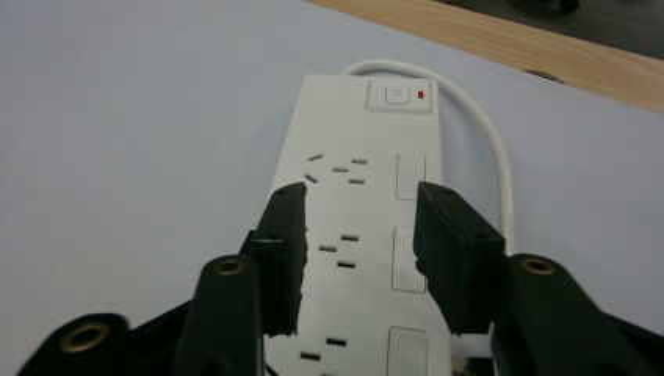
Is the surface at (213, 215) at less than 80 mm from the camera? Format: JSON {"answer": false}
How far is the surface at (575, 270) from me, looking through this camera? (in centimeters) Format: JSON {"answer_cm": 16.5}
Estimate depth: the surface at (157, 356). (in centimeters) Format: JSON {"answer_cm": 6.3}
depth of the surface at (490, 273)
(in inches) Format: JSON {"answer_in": 2.8}
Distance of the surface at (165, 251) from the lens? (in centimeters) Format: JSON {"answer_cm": 18.5}
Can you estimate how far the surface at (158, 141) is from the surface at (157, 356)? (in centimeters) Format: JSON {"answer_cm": 20.0}
